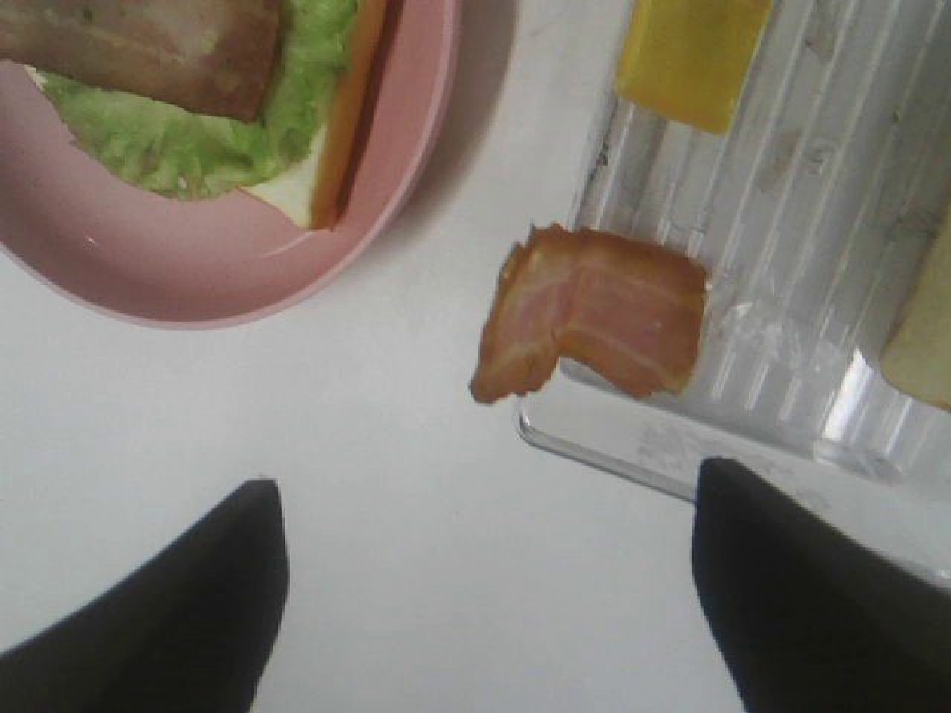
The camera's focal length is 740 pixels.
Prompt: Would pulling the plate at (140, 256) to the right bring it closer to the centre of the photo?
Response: yes

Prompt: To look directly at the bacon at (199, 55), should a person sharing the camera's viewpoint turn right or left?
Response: left

